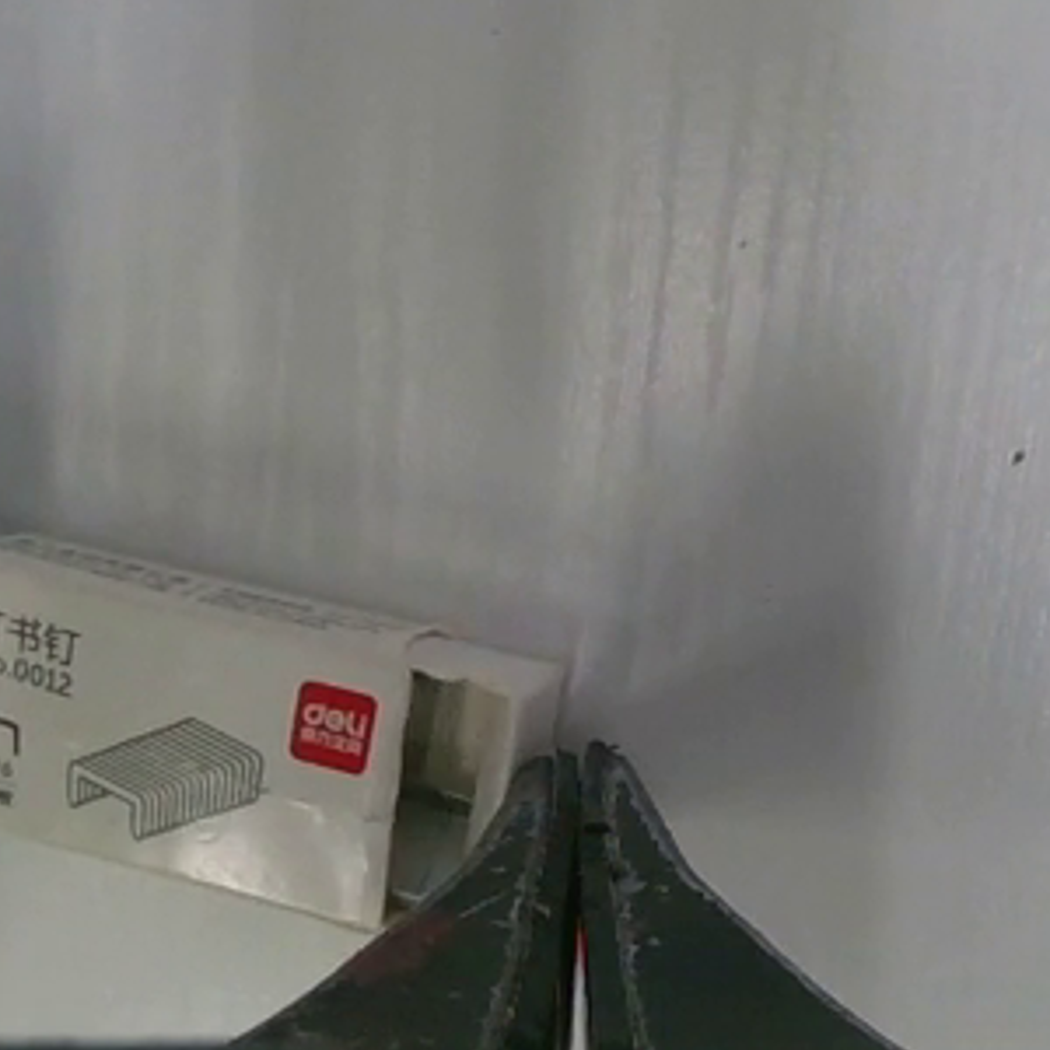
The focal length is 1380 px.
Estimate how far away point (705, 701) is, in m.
0.145
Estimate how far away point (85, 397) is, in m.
0.152
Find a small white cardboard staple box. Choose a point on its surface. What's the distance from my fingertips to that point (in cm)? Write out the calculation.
Where the fingertips would meet: pixel (581, 782), depth ≈ 14.9 cm
Small white cardboard staple box: pixel (169, 722), depth ≈ 14.1 cm
Forward = object depth − fingertip depth = 14.1 − 14.9 = -0.8 cm
Right of the fingertips ≈ -4.2 cm
Down from the fingertips ≈ -0.7 cm
Straight-line distance = √(forward² + right² + down²) = √((-0.8)² + (-4.2)² + (-0.7)²) = 4.3 cm
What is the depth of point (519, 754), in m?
0.139
